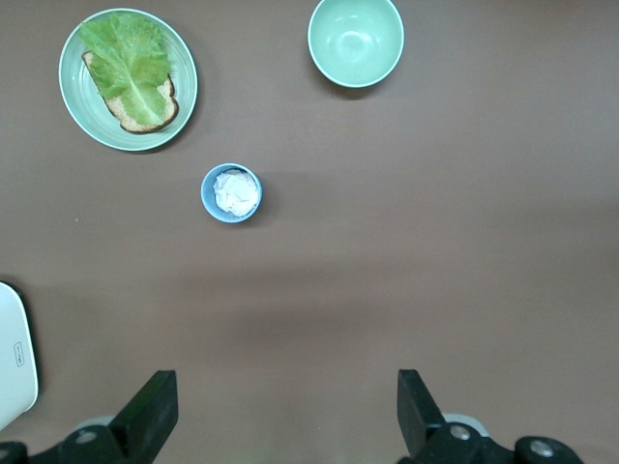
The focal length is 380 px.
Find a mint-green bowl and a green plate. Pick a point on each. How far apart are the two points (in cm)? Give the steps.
Mint-green bowl: pixel (355, 36), depth ≈ 55.6 cm
Green plate: pixel (84, 103), depth ≈ 55.6 cm
Offset across the image ≈ 41.7 cm
Depth offset = 55.6 - 55.6 = 0.0 cm
Total distance = √(offset across the image² + depth offset²) = √(41.7² + 0.0²) = 41.7 cm
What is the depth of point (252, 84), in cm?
57.4
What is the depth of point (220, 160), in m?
0.589
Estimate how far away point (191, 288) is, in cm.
61.8
